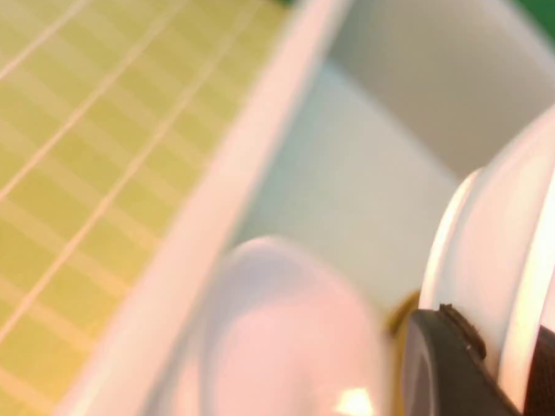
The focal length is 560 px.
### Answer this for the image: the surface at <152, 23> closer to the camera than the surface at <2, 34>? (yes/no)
No.

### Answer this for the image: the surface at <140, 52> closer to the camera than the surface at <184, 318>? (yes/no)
No.

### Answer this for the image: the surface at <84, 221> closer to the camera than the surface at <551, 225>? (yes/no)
No.

